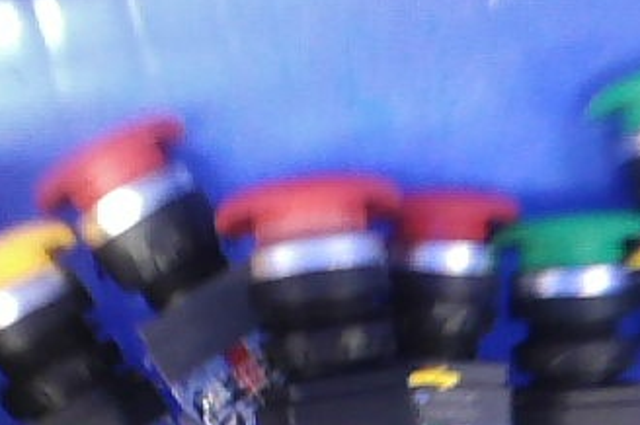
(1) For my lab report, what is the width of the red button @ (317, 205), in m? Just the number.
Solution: 0.011
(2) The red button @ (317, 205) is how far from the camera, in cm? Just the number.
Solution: 18.7
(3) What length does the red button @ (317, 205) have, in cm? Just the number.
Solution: 3.7
